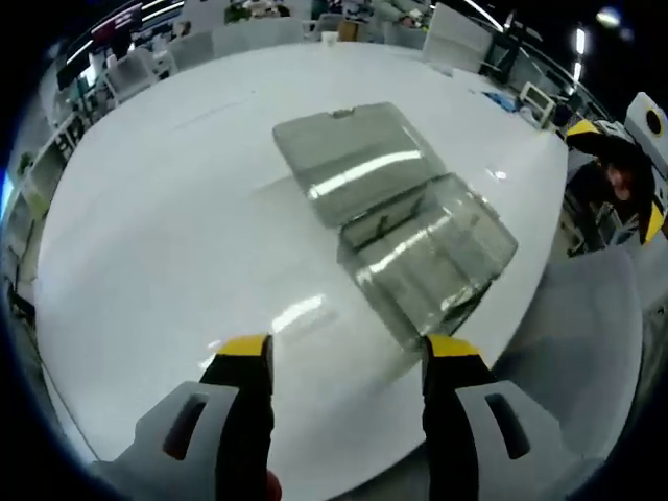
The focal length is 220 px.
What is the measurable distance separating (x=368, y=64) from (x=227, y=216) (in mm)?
706

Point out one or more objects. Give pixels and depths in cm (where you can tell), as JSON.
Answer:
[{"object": "clear plastic case", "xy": [402, 215]}, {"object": "white table", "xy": [158, 230], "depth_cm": 19.5}]

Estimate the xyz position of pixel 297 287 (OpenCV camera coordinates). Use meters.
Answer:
(-0.040, 0.039, 0.190)

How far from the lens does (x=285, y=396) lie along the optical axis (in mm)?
142

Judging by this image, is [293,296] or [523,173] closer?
[293,296]

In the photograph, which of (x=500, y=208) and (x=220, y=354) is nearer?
(x=220, y=354)

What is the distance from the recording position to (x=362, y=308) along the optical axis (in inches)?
7.40

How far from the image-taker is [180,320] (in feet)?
0.51

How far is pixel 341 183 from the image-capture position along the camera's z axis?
19.9 cm

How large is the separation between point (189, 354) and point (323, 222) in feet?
0.56

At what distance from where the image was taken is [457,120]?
417 mm

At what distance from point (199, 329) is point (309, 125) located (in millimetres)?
222

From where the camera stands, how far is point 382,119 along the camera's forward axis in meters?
0.24

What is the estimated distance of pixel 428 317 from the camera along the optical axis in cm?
18.8

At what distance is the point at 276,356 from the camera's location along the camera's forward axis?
15.8 cm

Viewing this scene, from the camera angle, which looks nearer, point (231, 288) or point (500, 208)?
point (231, 288)

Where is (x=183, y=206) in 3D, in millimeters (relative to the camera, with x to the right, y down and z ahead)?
(-193, -44, 215)

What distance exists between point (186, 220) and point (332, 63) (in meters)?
0.64
